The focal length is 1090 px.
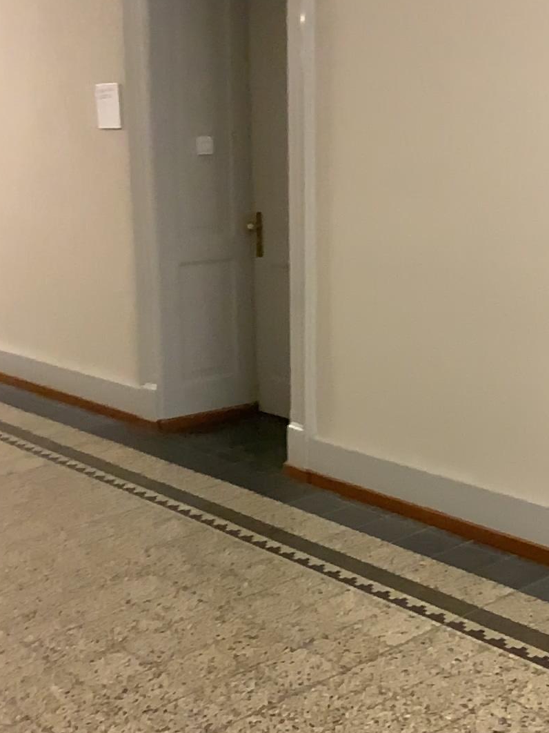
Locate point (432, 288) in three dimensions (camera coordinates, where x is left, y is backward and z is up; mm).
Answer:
(-608, -4203, 301)

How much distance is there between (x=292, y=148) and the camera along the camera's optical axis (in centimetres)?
465

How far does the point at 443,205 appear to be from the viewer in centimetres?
411

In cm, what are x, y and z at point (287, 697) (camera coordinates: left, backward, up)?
(-4, -301, -92)

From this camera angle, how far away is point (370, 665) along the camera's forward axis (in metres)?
3.18

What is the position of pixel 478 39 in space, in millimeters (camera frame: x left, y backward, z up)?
(-722, -3873, 1150)

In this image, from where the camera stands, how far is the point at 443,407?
13.9ft

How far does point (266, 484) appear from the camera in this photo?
15.6 feet

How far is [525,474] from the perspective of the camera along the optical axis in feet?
13.1

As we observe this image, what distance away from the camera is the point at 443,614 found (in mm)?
3512

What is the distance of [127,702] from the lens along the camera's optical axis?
3.00 metres

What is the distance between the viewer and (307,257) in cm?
467
